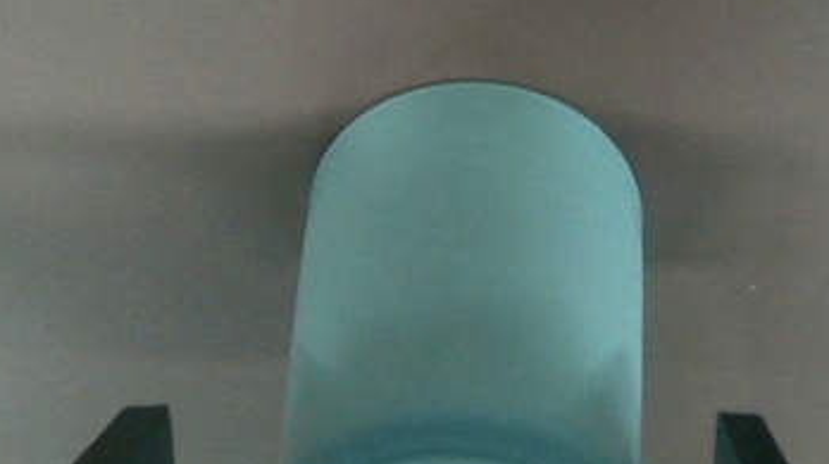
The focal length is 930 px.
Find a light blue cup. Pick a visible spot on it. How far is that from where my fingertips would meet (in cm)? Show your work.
Where the fingertips would meet: at (452, 434), depth ≈ 16.4 cm
Light blue cup: at (463, 398), depth ≈ 13.0 cm
Forward = object depth - fingertip depth = 13.0 - 16.4 = -3.4 cm
Right of the fingertips ≈ 0.4 cm
Down from the fingertips ≈ -1.7 cm
Distance = √(forward² + right² + down²) = √((-3.4)² + 0.4² + (-1.7)²) = 3.8 cm
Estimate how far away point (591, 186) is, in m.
0.183
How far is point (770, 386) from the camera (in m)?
0.236
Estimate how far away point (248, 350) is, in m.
0.232
